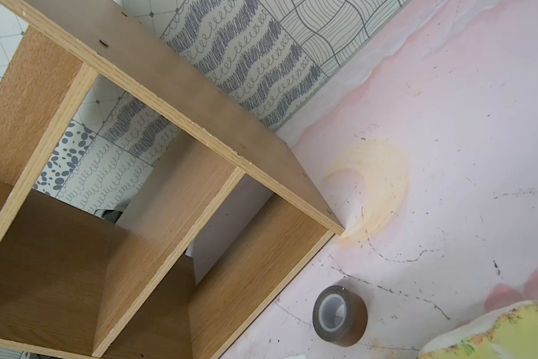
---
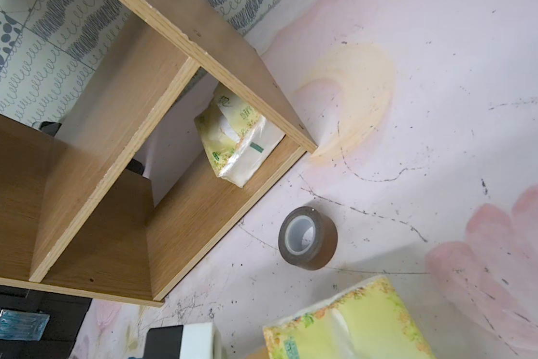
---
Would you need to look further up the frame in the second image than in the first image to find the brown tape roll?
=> Yes.
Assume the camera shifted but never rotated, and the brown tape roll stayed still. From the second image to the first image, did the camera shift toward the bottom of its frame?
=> No.
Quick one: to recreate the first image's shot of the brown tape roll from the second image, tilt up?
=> Yes.
